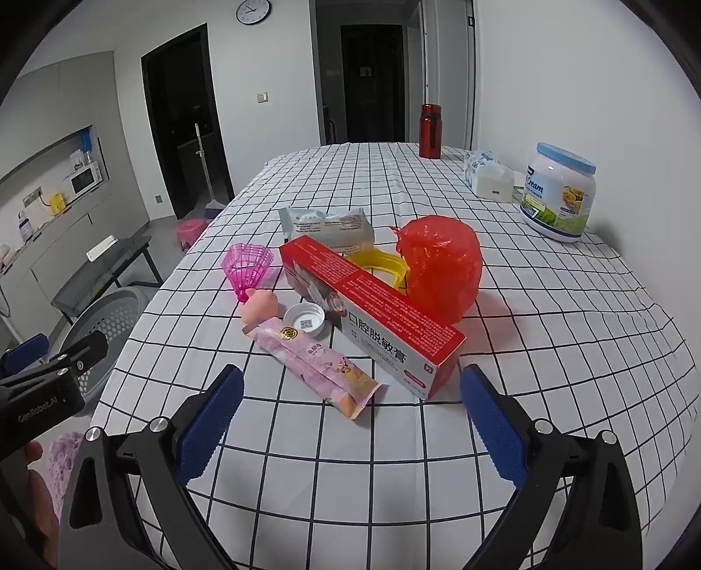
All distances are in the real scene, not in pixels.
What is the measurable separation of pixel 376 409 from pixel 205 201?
11.136 feet

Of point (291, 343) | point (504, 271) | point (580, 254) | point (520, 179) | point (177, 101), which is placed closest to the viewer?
point (291, 343)

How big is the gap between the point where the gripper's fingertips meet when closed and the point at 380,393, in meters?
0.09

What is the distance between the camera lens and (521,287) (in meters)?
0.29

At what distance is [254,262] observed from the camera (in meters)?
0.30

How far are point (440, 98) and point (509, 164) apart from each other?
1.25 m

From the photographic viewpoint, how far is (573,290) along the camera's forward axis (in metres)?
0.28

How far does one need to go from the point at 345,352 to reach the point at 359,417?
0.211 feet

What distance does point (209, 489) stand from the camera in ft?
0.47

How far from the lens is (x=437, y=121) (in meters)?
0.67

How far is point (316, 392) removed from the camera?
0.21 meters

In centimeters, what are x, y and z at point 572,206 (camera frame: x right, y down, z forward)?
(36.4, -15.3, 31.3)

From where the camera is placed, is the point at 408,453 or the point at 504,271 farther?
the point at 504,271

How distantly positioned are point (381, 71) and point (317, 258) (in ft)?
12.12

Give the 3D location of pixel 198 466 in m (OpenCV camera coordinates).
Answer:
(-0.049, 0.054, 0.064)

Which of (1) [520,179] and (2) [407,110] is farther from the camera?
(2) [407,110]

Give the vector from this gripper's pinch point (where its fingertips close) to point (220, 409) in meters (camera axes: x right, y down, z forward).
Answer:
(-0.050, 0.005, -0.043)

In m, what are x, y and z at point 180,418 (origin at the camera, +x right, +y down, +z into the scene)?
(-0.056, 0.039, 0.069)

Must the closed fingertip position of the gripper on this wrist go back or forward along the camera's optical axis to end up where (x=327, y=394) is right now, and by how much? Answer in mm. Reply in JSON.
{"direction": "forward", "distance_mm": 71}

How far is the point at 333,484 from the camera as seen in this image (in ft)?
0.50

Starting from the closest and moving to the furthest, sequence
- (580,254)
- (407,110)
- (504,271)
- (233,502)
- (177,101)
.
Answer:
(233,502), (504,271), (580,254), (177,101), (407,110)

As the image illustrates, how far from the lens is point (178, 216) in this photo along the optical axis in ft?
8.08

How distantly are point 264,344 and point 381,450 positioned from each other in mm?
134

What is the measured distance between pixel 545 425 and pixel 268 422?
0.19m

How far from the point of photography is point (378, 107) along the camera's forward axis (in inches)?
113.93

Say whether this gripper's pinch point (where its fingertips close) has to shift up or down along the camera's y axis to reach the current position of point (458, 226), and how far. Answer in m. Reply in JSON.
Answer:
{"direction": "up", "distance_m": 0.095}
